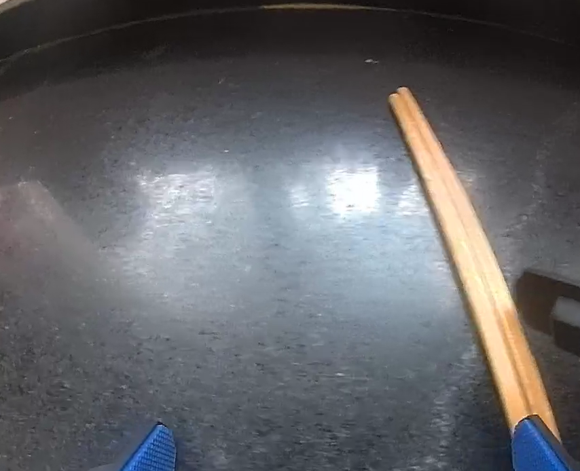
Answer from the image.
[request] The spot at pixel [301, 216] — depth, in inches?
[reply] around 5.7 inches
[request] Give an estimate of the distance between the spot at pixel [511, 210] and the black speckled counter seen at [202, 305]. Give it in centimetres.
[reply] around 11.5 centimetres
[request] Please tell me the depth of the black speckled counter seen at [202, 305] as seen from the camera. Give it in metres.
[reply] around 0.130 metres
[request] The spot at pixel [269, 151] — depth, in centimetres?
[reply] around 15.9 centimetres
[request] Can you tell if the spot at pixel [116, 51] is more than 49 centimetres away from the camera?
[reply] no
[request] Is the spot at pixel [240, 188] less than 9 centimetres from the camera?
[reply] no
